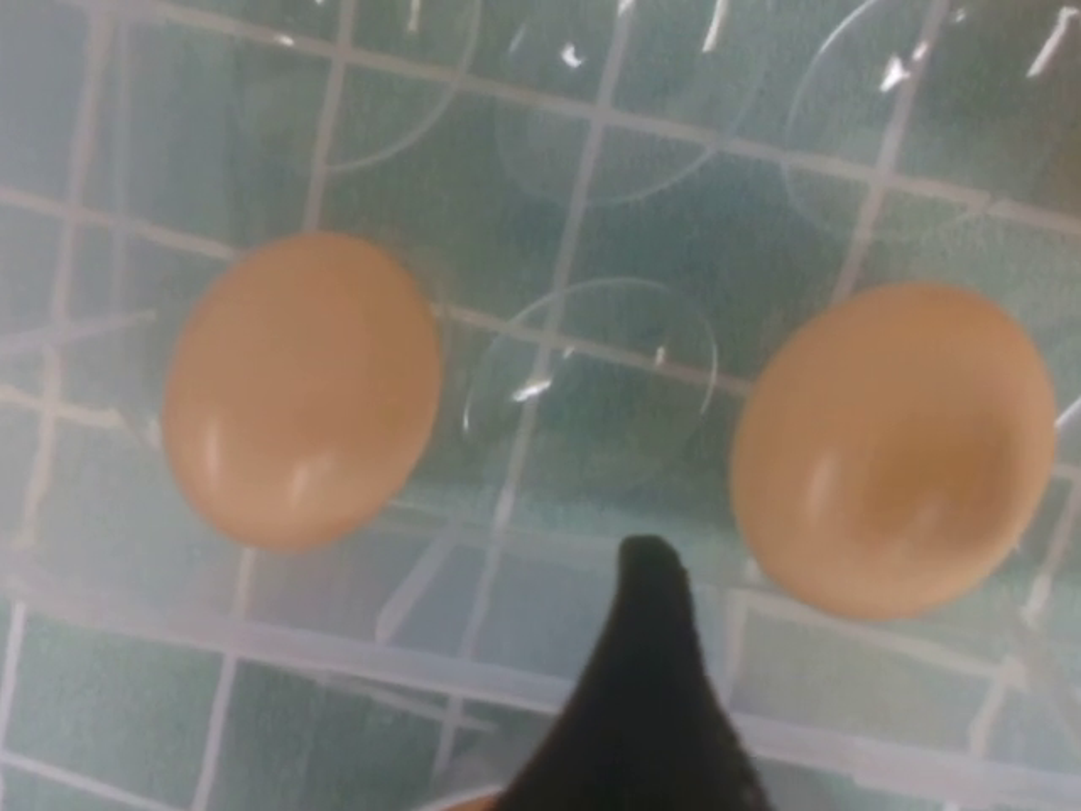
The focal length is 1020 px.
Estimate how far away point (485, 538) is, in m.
0.201
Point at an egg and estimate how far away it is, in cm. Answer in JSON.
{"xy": [306, 372], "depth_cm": 16.0}
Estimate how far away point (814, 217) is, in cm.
17.8
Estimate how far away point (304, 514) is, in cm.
15.8
